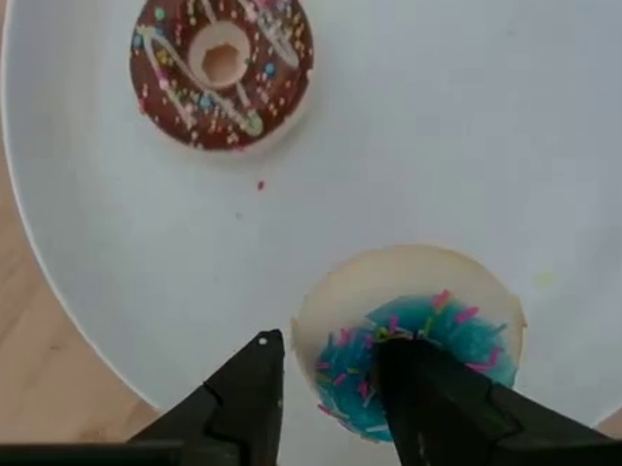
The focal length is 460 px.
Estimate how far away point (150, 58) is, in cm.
11.0
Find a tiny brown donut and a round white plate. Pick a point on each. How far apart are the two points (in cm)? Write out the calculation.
Tiny brown donut: at (231, 112), depth ~ 11.2 cm
Round white plate: at (512, 136), depth ~ 13.0 cm
Offset in the image plane ~ 7.8 cm
Depth offset = 13.0 - 11.2 = 1.8 cm
Distance = sqrt(offset in the image plane**2 + depth offset**2) = sqrt(7.8**2 + 1.8**2) = 8.0 cm
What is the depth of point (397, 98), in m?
0.129
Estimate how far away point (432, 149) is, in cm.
13.1
